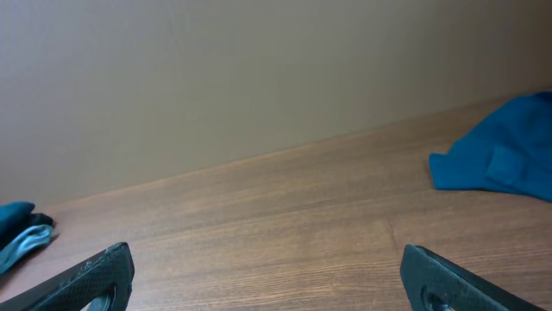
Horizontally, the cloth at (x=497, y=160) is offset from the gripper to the right.
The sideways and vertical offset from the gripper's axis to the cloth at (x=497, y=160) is 29.5 cm right and 8.8 cm down.
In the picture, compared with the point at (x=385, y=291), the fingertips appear higher.
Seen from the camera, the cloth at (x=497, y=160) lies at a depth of 36.7 cm.
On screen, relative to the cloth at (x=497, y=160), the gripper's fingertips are lower.
